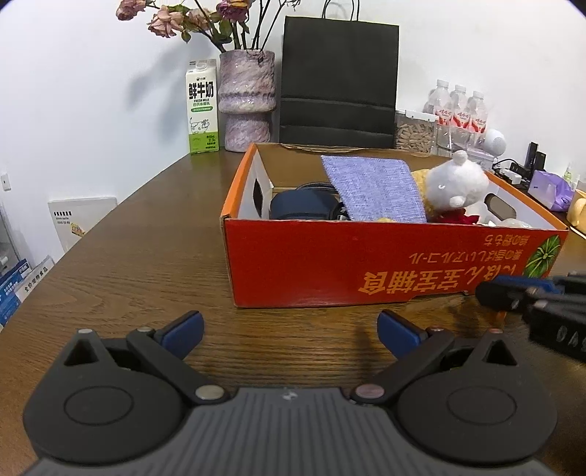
Is the point at (115, 192) farther from the camera than the point at (205, 163)? (yes/no)
Yes

Compare the depth of the point at (492, 249) and the point at (324, 186). Which is farther?
point at (324, 186)

So how far away from us is the point at (159, 59) in this picture? Answer in centimeters. Roughly is fine. Digits only.
57

Say the depth of the point at (159, 91). Answer in centimeters. Roughly is fine. Digits only.
62

